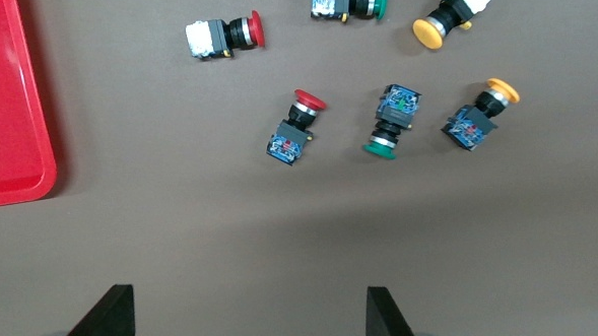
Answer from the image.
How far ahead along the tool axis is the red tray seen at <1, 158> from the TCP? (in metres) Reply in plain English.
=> The red tray seen at <1, 158> lies ahead of the gripper tips, along the gripper axis, by 0.291 metres.
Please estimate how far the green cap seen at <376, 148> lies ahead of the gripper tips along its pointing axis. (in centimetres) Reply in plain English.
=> The green cap seen at <376, 148> lies ahead of the gripper tips, along the gripper axis, by 26.9 centimetres.
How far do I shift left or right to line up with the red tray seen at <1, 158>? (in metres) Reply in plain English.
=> The arm's lateral step to align the jaws with the red tray seen at <1, 158> is 0.309 metres left.
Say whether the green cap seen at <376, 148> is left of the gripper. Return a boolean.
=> false
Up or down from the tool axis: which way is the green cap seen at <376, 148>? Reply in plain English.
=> For pointing at the green cap seen at <376, 148>, the required vertical shift in the end effector's frame is up.
